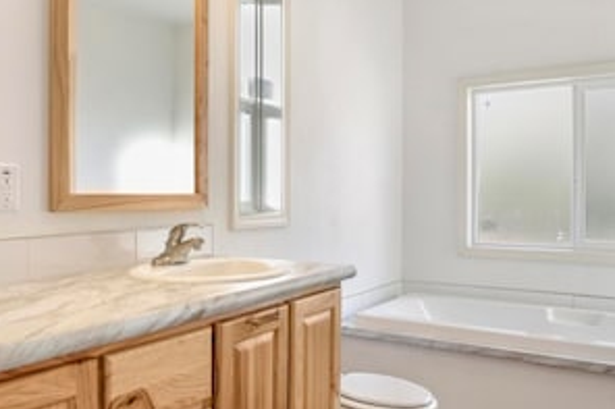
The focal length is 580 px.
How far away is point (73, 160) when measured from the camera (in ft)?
5.16

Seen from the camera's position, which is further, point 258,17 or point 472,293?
point 472,293

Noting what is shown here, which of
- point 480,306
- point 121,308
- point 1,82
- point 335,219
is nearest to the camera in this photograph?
point 121,308

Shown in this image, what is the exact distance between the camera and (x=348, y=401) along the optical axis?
6.84 feet

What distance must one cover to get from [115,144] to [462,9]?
2.75 meters

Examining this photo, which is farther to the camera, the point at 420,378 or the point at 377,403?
the point at 420,378

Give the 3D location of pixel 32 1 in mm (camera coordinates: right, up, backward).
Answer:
(-729, 537, -1468)

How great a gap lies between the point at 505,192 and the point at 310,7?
1779 mm

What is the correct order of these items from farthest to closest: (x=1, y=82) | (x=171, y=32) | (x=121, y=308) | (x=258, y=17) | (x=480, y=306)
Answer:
(x=480, y=306)
(x=258, y=17)
(x=171, y=32)
(x=1, y=82)
(x=121, y=308)

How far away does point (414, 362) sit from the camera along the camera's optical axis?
2.86m

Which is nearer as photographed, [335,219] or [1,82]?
[1,82]

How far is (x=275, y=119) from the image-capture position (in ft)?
8.29

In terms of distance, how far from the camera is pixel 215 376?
131cm

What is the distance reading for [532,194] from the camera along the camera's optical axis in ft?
12.3

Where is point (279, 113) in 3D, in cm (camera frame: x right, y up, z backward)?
(-14, 39, -255)

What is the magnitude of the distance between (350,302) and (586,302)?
1329 mm

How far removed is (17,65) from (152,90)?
52cm

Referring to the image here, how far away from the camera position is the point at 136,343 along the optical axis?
1087 mm

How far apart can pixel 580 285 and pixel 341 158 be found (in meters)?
1.55

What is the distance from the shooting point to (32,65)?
1466 mm

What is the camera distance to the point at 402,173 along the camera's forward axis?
12.9 ft

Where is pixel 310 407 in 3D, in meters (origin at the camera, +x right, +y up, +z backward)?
(0.00, -0.59, -1.69)

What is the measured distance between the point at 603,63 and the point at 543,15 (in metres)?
0.43
